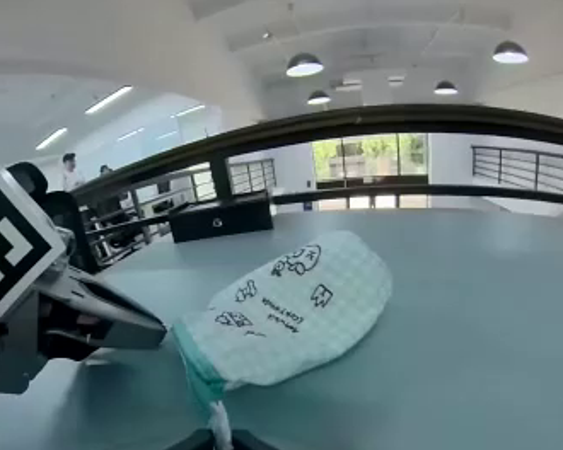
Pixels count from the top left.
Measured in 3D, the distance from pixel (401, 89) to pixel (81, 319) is 6.835 m.
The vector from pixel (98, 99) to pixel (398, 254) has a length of 5.559 m.
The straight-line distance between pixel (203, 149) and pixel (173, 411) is 0.820 m.
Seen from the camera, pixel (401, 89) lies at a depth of 5.594 m.
